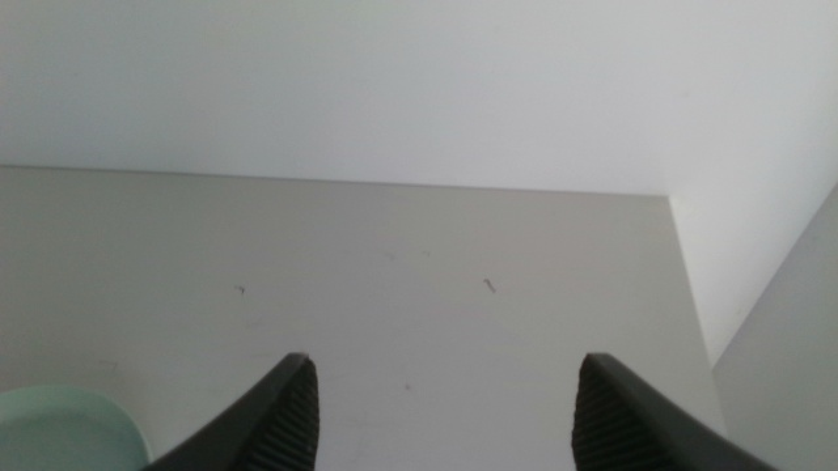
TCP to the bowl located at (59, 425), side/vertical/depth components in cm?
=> Go 26.5 cm to the left, 20.5 cm down and 25.0 cm forward.
